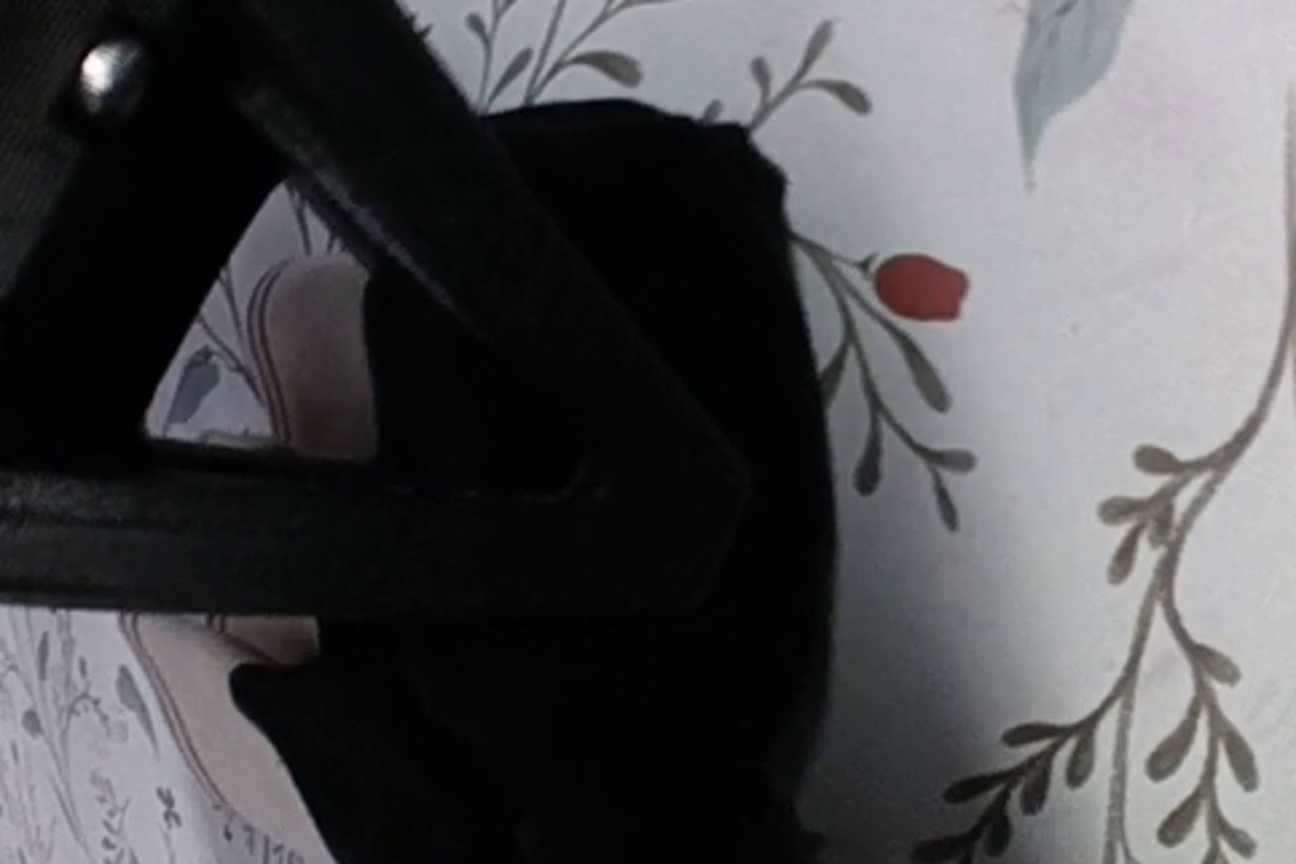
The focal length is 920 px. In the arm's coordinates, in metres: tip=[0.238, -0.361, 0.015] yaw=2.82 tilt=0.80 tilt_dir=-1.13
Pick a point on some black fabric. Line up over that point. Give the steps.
Black fabric: at (629, 736)
Where the gripper would land: (694, 749)
Error right in the picture ≈ 0.007 m (measured parallel to the ground, though from here the point appears left of the landing spot)
Error up in the picture ≈ 0.011 m
Picture right, in the arm's axes = (cos(yaw), sin(yaw)) = (cos(2.82), sin(2.82)) = (-0.949, 0.316)
Picture up, in the arm's axes = (-sin(yaw), cos(yaw)) = (-0.316, -0.949)
Move = error right × picture right + error up × picture up = 0.007 × (-0.949, 0.316) + 0.011 × (-0.316, -0.949) = (-0.010, -0.008) m
New position = tip + move = (0.238, -0.361) + (-0.010, -0.008) = (0.228, -0.369) m
Distance to move = √((-0.010)² + (-0.008)²) = 0.013 m
Lined up to begin with (within 0.02 m)? 0.013 < 0.02, so yes
